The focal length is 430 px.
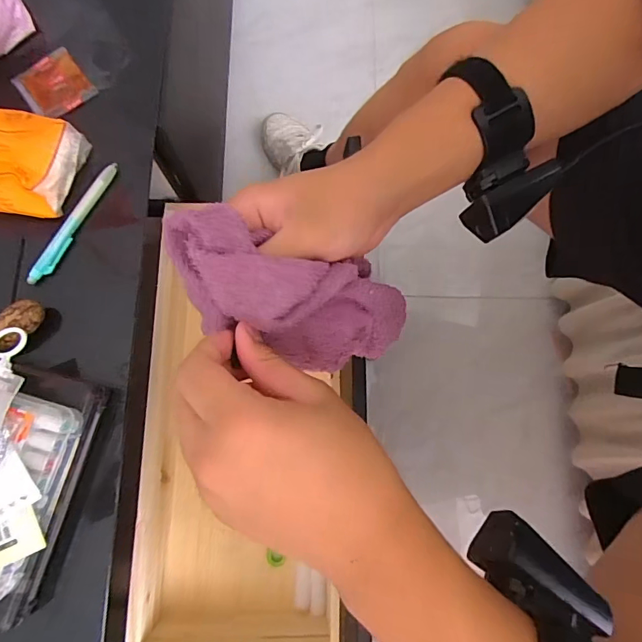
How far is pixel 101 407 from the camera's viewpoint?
14.88 inches

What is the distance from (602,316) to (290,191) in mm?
617

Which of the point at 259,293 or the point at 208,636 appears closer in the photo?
the point at 259,293

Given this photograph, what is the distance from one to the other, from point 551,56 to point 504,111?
65 millimetres

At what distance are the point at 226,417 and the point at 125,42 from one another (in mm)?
722

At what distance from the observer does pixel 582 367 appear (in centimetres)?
70.2

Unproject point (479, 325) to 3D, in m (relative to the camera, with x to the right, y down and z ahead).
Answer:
(0.296, 0.009, 0.805)

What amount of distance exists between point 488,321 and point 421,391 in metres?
0.18

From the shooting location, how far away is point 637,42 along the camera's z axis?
0.897 ft

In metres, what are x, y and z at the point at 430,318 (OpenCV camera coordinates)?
(0.206, -0.005, 0.812)

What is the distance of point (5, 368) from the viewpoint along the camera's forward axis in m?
0.29

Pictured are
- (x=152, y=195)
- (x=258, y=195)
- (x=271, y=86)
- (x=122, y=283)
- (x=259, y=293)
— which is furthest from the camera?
(x=271, y=86)

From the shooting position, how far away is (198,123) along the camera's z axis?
75.7 centimetres

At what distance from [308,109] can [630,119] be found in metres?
0.62

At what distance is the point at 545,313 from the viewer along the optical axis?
2.573ft

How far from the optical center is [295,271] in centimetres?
21.8

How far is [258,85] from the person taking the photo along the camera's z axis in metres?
0.84

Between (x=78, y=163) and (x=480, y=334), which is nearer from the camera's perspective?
(x=78, y=163)

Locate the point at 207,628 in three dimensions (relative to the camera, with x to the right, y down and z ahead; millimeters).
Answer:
(-136, 369, 519)

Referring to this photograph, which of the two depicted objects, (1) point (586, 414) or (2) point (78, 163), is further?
(1) point (586, 414)

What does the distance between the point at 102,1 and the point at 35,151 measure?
39.2cm

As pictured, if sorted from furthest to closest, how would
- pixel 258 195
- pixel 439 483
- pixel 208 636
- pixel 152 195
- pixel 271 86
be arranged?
pixel 271 86
pixel 439 483
pixel 152 195
pixel 208 636
pixel 258 195

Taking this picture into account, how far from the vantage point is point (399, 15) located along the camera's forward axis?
915 millimetres
